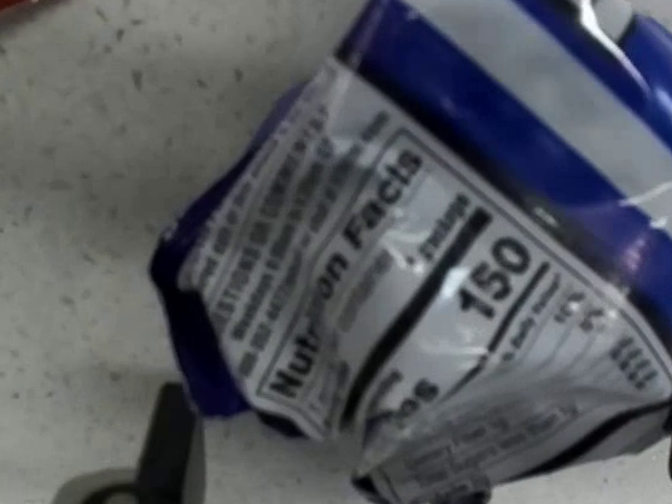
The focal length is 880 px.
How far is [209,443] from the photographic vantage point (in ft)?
0.719

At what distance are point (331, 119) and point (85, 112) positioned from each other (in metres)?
0.084

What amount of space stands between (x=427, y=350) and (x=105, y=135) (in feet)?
0.325

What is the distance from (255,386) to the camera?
0.129m

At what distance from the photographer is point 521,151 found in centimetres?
11.6

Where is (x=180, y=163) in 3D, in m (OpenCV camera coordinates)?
(-0.033, -0.019, 0.187)

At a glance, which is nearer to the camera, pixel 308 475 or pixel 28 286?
pixel 28 286

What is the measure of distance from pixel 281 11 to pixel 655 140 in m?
0.083

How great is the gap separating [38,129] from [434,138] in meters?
0.102

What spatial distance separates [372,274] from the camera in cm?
11.7

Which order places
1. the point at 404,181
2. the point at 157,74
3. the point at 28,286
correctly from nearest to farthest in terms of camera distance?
the point at 404,181
the point at 157,74
the point at 28,286

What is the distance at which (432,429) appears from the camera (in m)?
0.125

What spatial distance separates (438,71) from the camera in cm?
11.3

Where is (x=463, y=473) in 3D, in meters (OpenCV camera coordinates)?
(0.020, 0.035, 0.138)

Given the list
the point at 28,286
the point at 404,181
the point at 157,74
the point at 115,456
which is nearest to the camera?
the point at 404,181

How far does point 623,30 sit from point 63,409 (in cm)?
15.8

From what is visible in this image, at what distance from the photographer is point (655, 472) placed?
0.225 m

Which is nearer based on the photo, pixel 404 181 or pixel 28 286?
pixel 404 181

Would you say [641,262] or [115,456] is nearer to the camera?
[641,262]

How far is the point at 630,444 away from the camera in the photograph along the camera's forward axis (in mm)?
142

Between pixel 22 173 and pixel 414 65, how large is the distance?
0.354 ft

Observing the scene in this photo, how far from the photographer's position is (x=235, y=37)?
17.7 cm

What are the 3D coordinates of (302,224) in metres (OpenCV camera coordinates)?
(-0.005, -0.004, 0.121)
